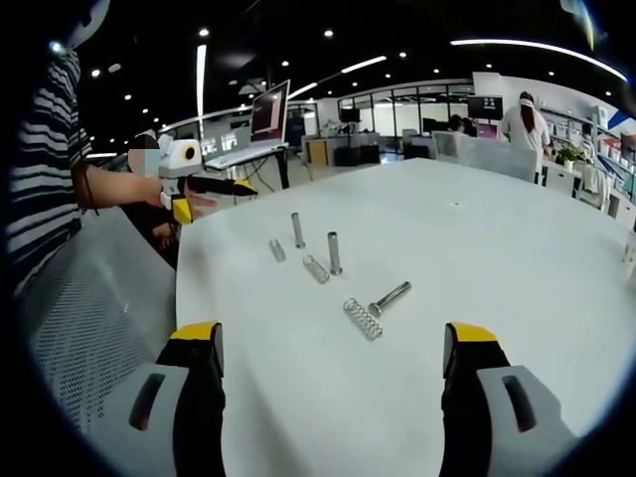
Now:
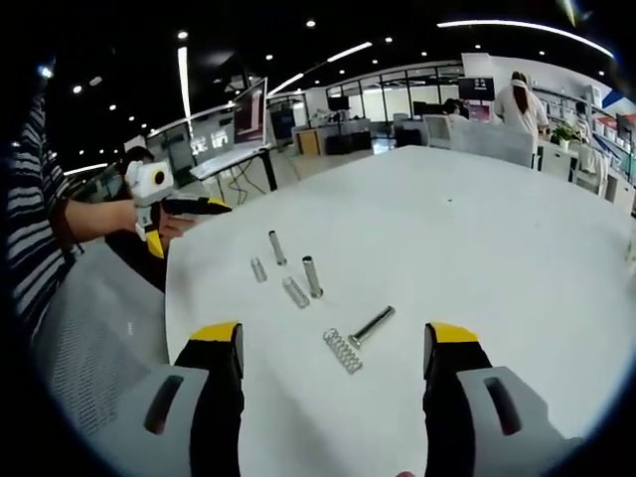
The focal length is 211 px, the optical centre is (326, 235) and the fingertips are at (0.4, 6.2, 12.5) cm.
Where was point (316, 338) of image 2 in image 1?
[335, 309]
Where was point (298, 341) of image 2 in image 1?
[318, 311]
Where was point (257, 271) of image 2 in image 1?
[276, 252]
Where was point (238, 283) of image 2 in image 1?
[257, 262]
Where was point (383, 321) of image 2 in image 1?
[401, 293]
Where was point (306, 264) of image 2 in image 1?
[330, 239]
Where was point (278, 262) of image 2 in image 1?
[297, 245]
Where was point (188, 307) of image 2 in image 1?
[202, 282]
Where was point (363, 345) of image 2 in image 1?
[383, 313]
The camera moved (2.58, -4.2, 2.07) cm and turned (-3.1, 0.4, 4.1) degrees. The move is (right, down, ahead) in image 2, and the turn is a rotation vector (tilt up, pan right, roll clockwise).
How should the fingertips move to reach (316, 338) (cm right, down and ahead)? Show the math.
In image 1: (335, 309)
Lens distortion: too large to triangulate
Estimated depth ≈ 20.4 cm
Right of the camera ≈ -1.1 cm
Down from the camera ≈ 10.9 cm
From the fingertips = (right, down, depth) - fingertips = (-1.1, 10.9, 20.4) - (0.4, 6.2, 12.5) = (-1.5, 4.7, 7.9) cm
If I closed now, would that point be between the fingertips? no
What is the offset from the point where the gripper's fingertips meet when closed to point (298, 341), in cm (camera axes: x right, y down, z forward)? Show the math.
In image 1: (318, 311)
Lens distortion: too large to triangulate
Estimated depth ≈ 20.4 cm
Right of the camera ≈ -3.0 cm
Down from the camera ≈ 11.4 cm
From the fingertips = (right, down, depth) - fingertips = (-3.0, 11.4, 20.4) - (0.4, 6.2, 12.5) = (-3.4, 5.2, 7.9) cm
If I closed now, would that point be between the fingertips? no
